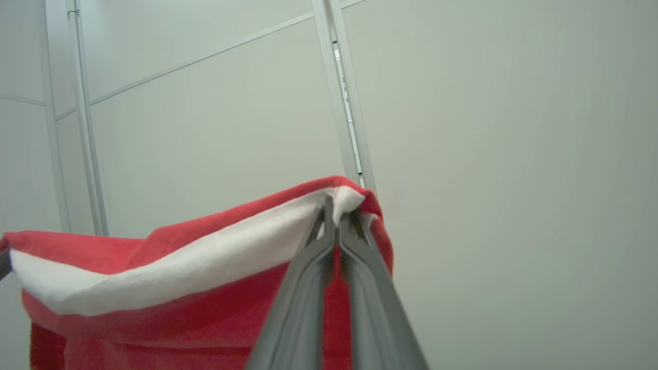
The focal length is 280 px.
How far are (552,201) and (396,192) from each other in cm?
37.0

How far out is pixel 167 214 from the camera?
95.5 cm

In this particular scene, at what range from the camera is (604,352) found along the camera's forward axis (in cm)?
62.8

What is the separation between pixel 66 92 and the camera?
1006 mm

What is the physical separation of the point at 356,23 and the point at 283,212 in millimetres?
825

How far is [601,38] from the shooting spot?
62.0cm

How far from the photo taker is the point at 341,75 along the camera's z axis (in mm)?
792

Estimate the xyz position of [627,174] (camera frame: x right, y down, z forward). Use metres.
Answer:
(0.690, -0.025, 0.610)

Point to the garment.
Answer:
(194, 329)

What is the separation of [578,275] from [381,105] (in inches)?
25.24

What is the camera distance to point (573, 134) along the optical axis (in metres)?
0.642

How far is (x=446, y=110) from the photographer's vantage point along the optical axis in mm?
723

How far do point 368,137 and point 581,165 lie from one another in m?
0.515

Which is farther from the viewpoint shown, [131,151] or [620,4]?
[131,151]

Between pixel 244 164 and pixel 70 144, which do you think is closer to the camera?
pixel 244 164

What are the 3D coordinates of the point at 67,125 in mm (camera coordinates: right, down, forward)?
(-979, -224, 996)

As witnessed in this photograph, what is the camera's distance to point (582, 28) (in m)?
0.631
